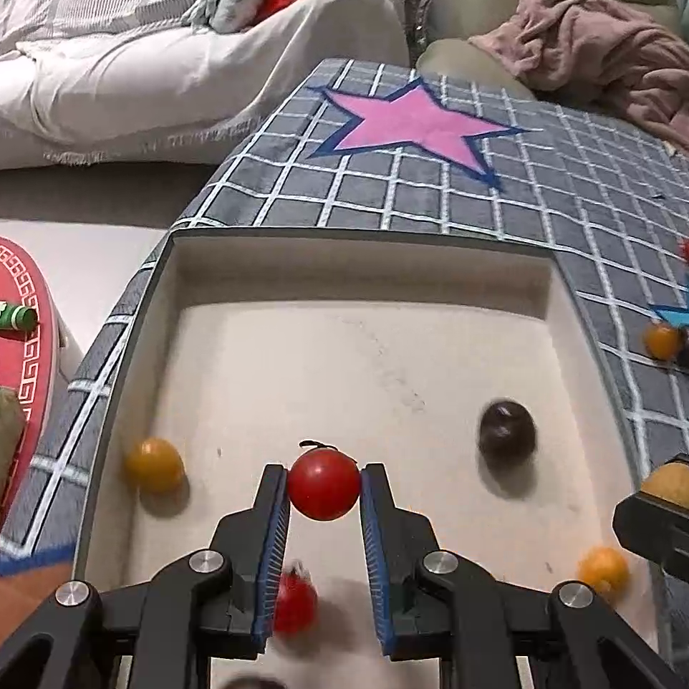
The physical width of the red cherry tomato near [321, 477] comes out to 0.8 inches.
The z-distance from the camera to the pink blanket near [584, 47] is 23.1 inches.
Checking the red cherry tomato near [321, 477] against the white-floored tray, the farther from the camera turns out to be the white-floored tray.
